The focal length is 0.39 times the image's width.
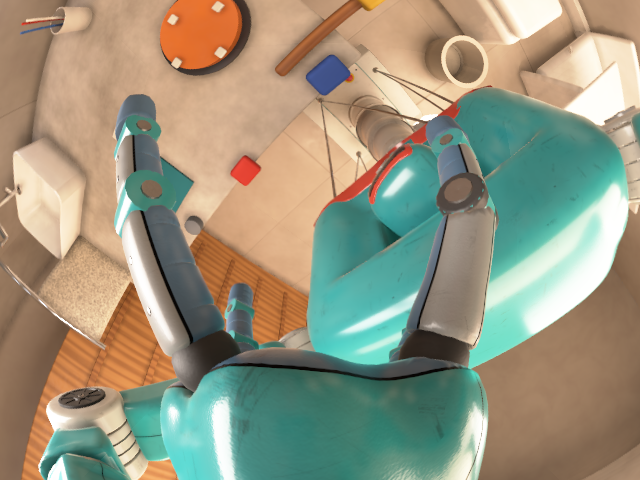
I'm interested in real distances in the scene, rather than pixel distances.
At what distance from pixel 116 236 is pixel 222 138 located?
536 millimetres

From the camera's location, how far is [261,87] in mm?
405

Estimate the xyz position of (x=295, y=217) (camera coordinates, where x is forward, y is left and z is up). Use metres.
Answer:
(1.659, 0.163, 0.149)

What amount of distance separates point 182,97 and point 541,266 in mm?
614

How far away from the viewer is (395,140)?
51.8cm

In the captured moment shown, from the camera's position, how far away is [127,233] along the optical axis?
0.150 feet

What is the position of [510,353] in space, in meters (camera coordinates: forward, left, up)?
(2.514, -2.629, -1.566)

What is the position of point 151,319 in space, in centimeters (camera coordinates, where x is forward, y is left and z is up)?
(4.3, 3.6, -1.7)

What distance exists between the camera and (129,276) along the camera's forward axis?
73.7 cm

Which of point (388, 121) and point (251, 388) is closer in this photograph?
point (251, 388)

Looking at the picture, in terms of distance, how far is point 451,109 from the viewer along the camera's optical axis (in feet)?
1.06

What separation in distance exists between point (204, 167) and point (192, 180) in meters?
0.05

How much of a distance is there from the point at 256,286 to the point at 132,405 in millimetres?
1666

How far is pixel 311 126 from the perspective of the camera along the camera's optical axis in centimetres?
126.9

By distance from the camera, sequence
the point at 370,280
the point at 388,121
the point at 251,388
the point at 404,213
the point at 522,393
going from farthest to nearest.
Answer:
the point at 522,393 > the point at 388,121 > the point at 404,213 > the point at 370,280 > the point at 251,388

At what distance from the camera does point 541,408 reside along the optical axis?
5.628ft

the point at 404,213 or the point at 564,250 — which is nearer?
the point at 564,250

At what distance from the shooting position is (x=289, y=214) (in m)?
1.64

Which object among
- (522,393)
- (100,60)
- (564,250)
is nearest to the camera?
(564,250)

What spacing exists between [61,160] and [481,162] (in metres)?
0.97

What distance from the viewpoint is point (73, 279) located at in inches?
21.48

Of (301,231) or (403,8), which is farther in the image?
(301,231)

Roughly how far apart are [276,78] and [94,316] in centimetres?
86.7
